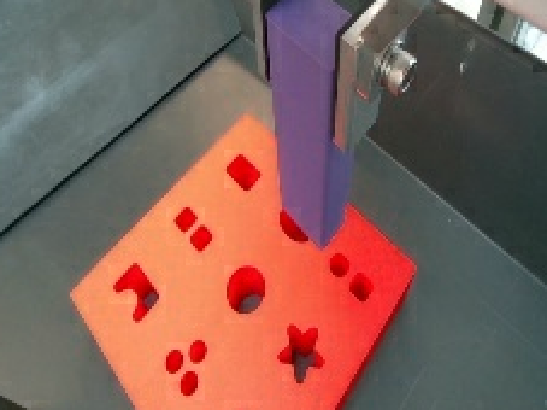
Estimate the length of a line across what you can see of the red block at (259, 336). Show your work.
Physical span ≈ 22.8 cm
Edge pixels: (138, 223), (335, 407)
Span in pixels = √((335 − 138)² + (407 − 223)²) = 270 px
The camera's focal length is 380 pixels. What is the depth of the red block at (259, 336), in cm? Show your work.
Distance from the camera = focal length × physical span / span in pixels = 380 × 22.8 / 270 = 32.1 cm
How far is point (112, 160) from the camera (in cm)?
47.9
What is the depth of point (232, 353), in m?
0.314
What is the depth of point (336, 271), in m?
0.366
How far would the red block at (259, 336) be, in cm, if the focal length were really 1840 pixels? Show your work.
Distance from the camera = focal length × physical span / span in pixels = 1840 × 22.8 / 270 = 155.4 cm
